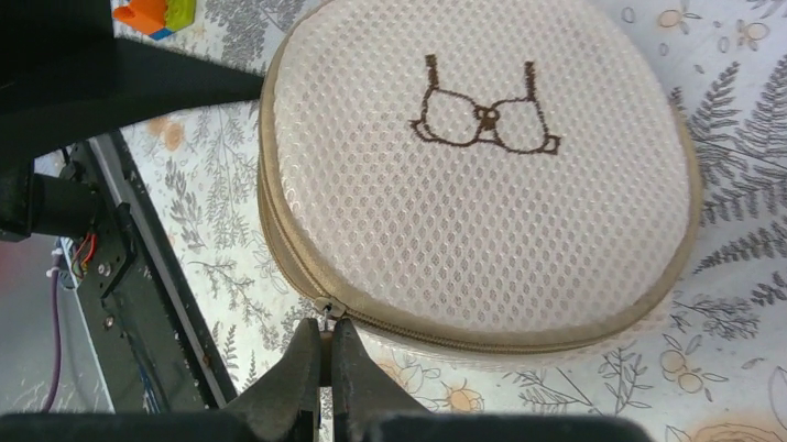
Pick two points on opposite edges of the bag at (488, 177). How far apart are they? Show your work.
True size ≈ 16.1 cm
Edge pixels: (260, 177), (699, 177)
Size in pixels = 699 - 260 = 439 px
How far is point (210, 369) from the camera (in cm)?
39.5
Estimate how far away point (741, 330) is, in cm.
19.3
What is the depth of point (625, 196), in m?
0.165
